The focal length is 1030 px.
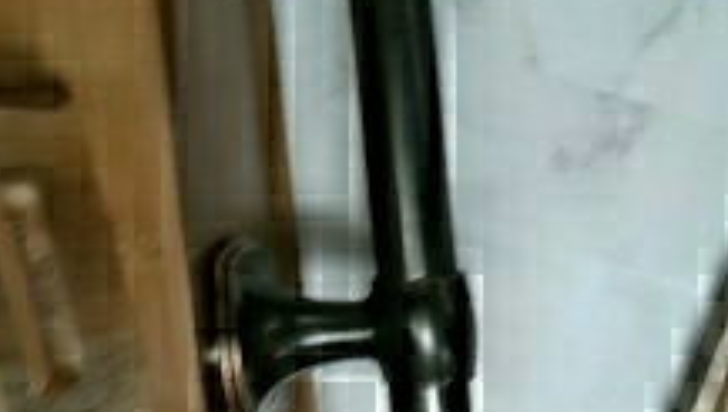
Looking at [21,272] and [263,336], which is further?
[263,336]

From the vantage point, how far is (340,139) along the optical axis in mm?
343

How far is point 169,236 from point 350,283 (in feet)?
0.435

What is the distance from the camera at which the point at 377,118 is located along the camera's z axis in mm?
259

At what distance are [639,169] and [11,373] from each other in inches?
8.61

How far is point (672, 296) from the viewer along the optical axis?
13.04 inches

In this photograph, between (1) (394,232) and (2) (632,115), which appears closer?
(1) (394,232)

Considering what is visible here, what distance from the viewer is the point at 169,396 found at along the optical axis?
226mm

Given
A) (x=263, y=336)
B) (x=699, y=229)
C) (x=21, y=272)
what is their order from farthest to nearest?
(x=699, y=229)
(x=263, y=336)
(x=21, y=272)

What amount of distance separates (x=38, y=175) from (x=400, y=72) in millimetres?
97

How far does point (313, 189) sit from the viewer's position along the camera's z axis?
34.6cm

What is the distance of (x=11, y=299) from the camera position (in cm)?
17.6

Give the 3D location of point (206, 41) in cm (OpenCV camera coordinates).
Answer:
(-4.0, -4.2, 26.3)

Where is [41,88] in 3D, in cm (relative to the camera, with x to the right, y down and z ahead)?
(-7.0, -2.6, 22.2)

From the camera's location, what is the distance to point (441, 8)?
33.5 centimetres

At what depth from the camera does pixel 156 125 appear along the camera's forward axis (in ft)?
0.720

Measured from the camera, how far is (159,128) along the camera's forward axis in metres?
0.220

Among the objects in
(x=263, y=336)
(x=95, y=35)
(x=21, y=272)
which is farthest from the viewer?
(x=263, y=336)

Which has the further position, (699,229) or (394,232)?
(699,229)

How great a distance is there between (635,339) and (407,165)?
0.390ft

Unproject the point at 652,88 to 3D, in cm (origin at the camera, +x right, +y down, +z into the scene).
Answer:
(8.9, -3.7, 32.7)

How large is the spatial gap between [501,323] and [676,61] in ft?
0.323
